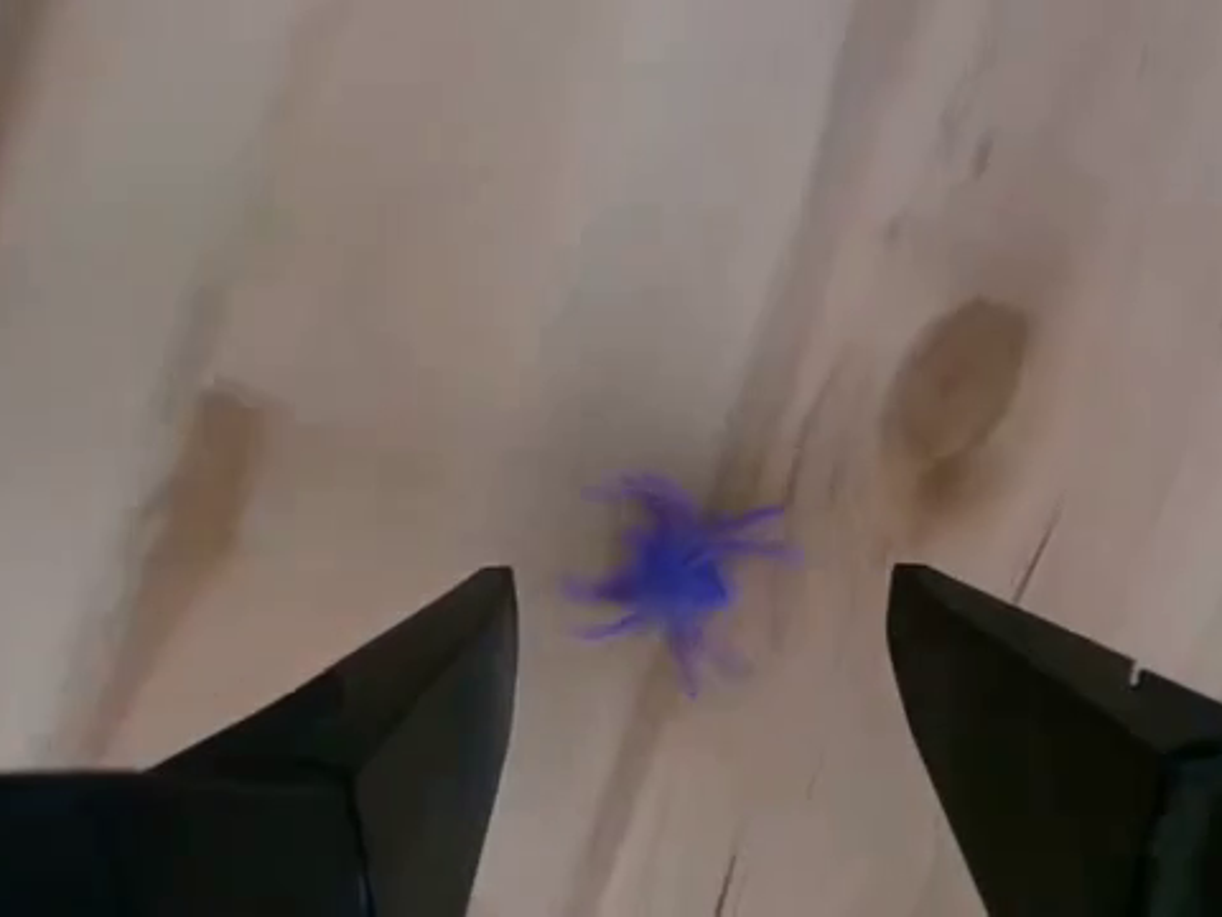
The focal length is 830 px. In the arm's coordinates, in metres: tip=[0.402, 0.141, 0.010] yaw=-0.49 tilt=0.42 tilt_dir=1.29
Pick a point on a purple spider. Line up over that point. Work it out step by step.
Purple spider: at (668, 584)
Where the gripper would land: (716, 586)
Gap right in the image ≈ -0.007 m
Gap up in the image ≈ 0.001 m
Image right, in the arm's axes = (cos(yaw), sin(yaw)) = (cos(-0.49), sin(-0.49)) = (0.882, -0.471)
Image up, in the arm's axes = (-sin(yaw), cos(yaw)) = (0.471, 0.882)
Move = gap right · image right + gap up · image up = -0.007 · (0.882, -0.471) + 0.001 · (0.471, 0.882) = (-0.006, 0.004) m
Target = tip + move = (0.402, 0.141) + (-0.006, 0.004) = (0.396, 0.145) m
Length of the move = √((-0.006)² + 0.004²) = 0.007 m
Lined up to begin with (within 0.02 m)? 0.007 < 0.02, so yes
